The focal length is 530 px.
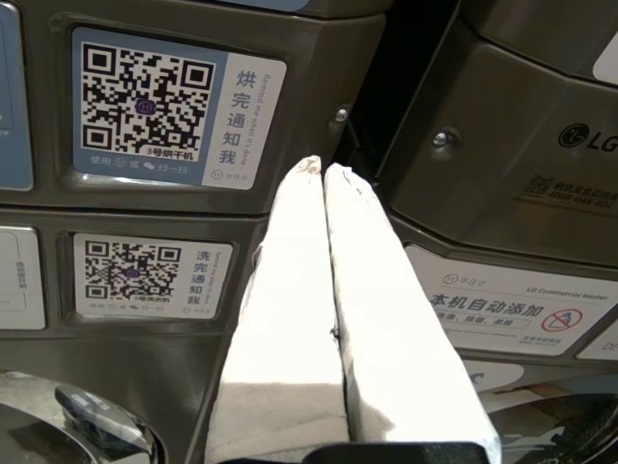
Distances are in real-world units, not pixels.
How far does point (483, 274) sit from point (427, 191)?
0.085 meters

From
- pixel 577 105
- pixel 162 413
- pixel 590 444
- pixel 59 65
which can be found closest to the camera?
pixel 59 65

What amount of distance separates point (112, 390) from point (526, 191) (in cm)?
37.0

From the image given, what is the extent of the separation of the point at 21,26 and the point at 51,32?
12mm

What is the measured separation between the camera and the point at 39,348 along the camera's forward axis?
38.8 centimetres

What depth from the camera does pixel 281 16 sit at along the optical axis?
9.35 inches

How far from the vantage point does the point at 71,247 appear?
0.321 m

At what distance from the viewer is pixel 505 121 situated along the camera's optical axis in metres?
0.308

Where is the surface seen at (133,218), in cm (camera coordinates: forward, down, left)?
(31.2, -0.8, 10.4)

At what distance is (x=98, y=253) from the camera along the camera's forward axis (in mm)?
331

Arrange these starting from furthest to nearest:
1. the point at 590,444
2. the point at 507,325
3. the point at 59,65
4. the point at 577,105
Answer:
the point at 590,444 → the point at 507,325 → the point at 577,105 → the point at 59,65

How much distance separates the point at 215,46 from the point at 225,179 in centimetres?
8.3

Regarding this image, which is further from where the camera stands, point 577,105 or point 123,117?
point 577,105

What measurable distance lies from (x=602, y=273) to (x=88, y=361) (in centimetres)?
39.9

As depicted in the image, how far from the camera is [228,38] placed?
240mm

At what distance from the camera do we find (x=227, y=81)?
0.841ft

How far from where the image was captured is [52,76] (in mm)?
236

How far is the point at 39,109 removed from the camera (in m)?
0.247

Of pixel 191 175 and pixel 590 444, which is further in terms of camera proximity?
pixel 590 444

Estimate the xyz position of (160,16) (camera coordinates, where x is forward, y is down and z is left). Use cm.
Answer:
(22.6, -9.3, 6.4)

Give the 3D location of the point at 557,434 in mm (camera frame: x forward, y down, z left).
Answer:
(719, 261, -321)

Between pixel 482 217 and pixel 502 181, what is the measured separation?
0.030 meters
